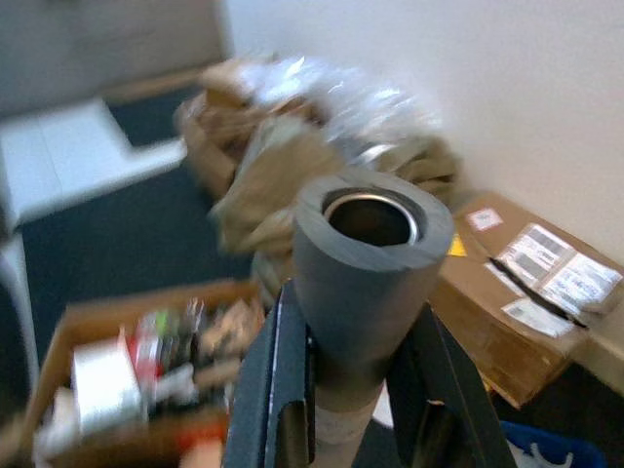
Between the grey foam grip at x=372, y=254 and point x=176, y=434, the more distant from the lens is point x=176, y=434.
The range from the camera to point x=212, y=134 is 48.5 inches.
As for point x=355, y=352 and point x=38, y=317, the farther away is point x=38, y=317.
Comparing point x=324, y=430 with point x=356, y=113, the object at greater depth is point x=356, y=113.
